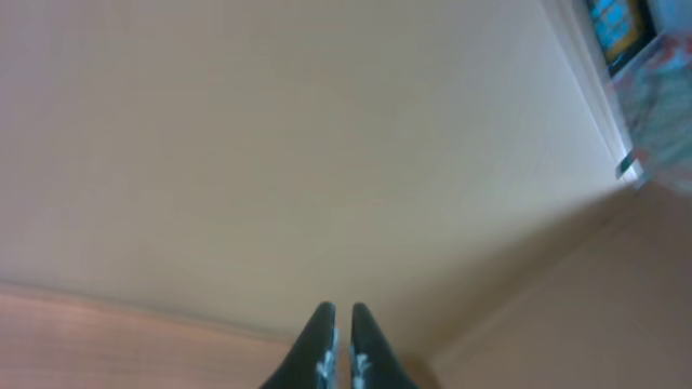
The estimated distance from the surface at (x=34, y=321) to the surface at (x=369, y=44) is 56.8 centimetres.
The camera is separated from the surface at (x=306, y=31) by 39.8 centimetres.
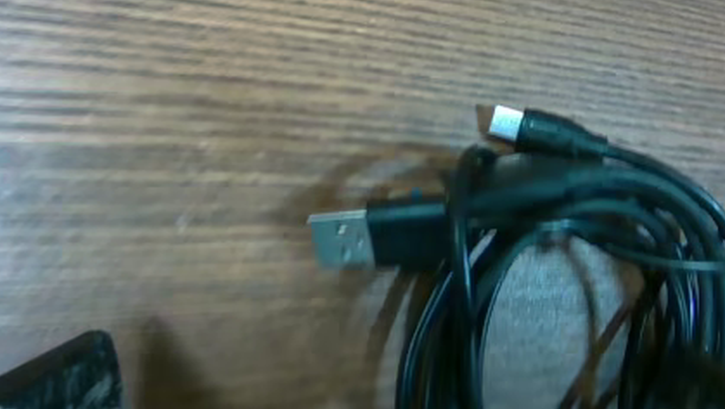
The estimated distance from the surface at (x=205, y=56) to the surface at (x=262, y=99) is 1.5 centimetres.
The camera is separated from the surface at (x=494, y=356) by 14.1 centimetres.
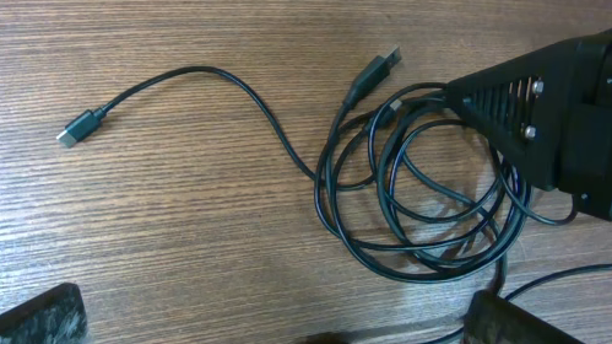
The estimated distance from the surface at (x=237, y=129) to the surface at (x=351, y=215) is 8.5 centimetres.
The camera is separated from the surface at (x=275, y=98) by 24.3 centimetres.
